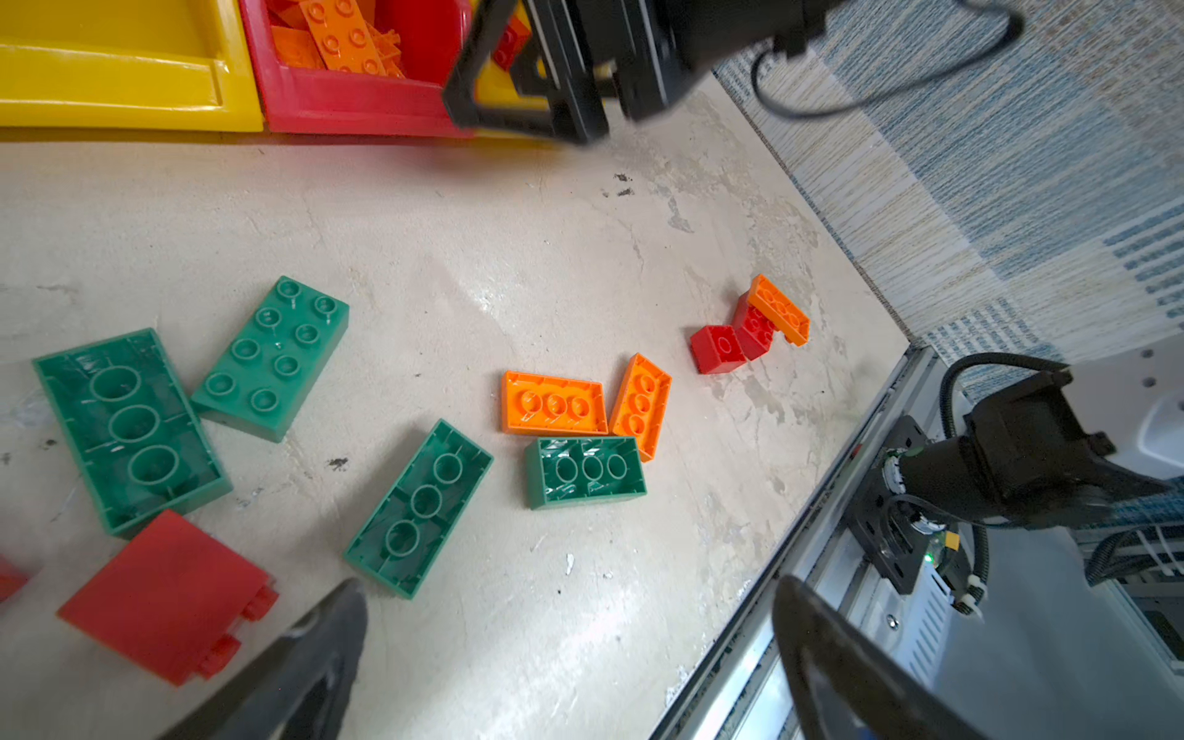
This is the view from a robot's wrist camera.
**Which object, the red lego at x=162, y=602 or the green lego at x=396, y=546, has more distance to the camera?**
the green lego

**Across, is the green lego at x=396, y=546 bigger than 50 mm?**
no

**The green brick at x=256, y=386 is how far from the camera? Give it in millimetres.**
171 mm

